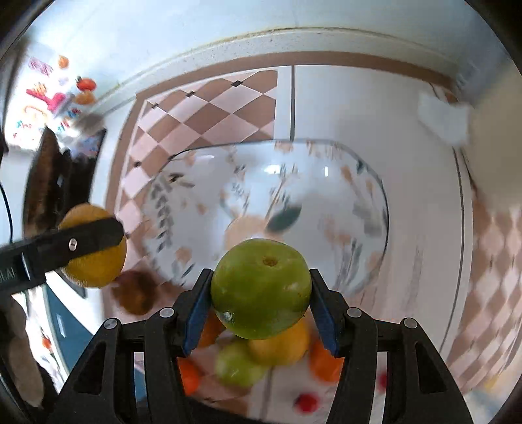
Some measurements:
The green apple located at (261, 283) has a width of 49 mm.
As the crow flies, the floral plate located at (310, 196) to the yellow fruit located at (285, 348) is 148 mm.
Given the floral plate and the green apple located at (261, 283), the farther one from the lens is the floral plate.
